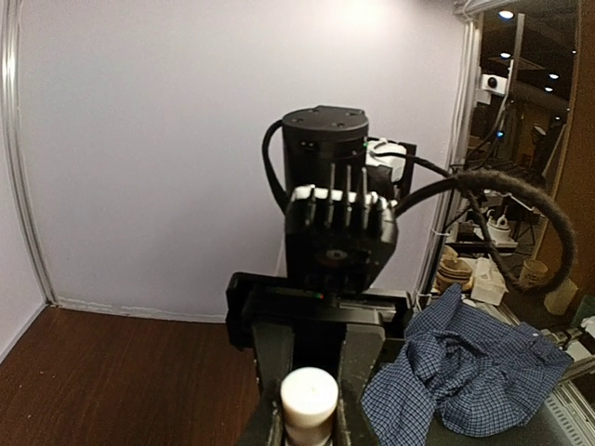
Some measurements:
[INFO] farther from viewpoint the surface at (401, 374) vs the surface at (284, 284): The surface at (401, 374).
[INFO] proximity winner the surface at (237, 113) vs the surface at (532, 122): The surface at (237, 113).
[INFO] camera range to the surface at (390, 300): 16.7 cm.
